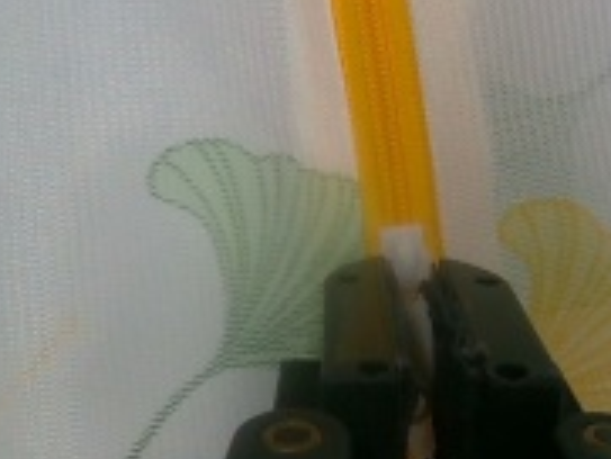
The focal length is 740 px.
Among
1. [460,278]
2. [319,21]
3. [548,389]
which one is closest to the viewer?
[548,389]

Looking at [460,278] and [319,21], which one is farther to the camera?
[319,21]

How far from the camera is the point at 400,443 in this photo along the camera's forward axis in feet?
0.248

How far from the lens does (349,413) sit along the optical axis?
0.075 meters

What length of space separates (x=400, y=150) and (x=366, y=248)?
0.051ft

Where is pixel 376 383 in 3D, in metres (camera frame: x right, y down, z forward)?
(0.007, 0.016, 0.074)

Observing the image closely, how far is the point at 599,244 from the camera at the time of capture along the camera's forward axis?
0.411 ft

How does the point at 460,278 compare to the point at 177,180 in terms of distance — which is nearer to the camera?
the point at 460,278

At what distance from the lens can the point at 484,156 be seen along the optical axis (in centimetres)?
11.1

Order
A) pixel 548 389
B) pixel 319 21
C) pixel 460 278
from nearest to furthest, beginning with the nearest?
pixel 548 389, pixel 460 278, pixel 319 21

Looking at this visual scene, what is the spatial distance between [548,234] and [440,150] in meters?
0.029

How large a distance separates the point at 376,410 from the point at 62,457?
6.8 centimetres

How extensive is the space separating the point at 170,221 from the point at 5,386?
0.126 ft

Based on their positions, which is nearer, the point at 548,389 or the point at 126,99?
the point at 548,389

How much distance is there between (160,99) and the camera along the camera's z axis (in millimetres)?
129

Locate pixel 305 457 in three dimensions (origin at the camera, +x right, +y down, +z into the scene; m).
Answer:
(0.000, 0.021, 0.066)

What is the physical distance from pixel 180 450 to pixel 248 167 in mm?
47

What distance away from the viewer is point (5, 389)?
0.121 metres

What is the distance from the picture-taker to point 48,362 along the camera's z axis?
12.1cm

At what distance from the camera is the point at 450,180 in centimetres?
10.9

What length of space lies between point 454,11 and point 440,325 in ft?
0.178

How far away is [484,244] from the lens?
10.8 centimetres

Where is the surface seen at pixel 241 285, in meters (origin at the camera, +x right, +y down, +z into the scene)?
(-0.009, 0.008, 0.107)
